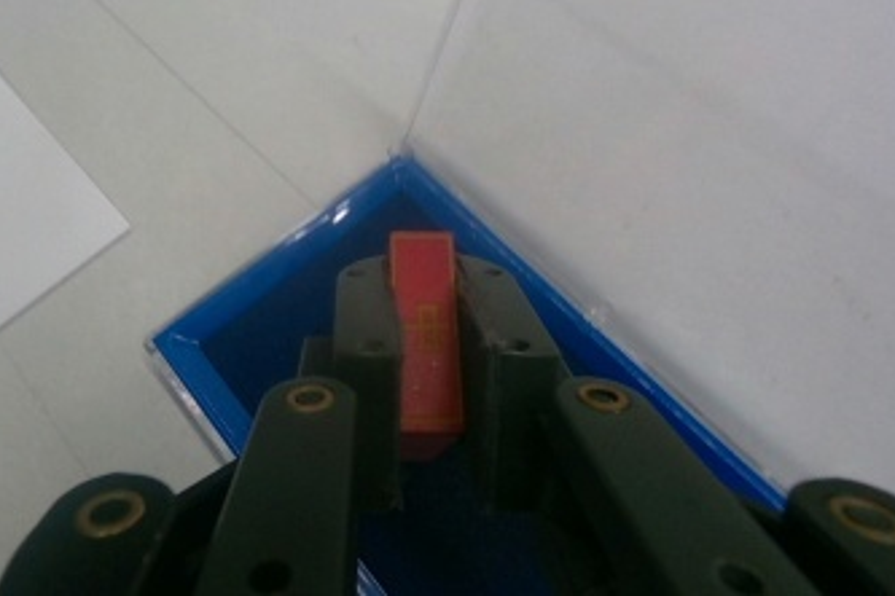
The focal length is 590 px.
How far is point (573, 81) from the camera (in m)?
0.188
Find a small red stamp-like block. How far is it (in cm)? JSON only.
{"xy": [420, 253], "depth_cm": 10.6}
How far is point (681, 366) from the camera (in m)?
0.149
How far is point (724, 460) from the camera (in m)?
0.121
